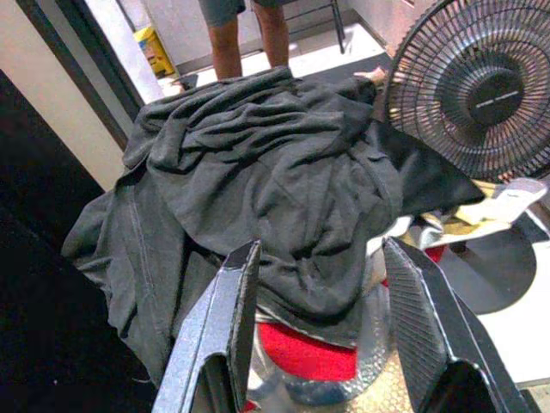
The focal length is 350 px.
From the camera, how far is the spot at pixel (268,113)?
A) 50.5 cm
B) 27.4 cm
B
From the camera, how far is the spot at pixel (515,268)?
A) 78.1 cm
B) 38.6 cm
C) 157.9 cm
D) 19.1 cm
A
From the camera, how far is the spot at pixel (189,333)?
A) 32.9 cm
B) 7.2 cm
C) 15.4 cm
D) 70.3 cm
B
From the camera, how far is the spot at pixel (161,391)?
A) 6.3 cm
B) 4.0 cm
A
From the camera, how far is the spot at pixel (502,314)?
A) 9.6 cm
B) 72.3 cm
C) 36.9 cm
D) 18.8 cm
B
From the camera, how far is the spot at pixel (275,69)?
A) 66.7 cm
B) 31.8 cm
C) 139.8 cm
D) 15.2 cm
B
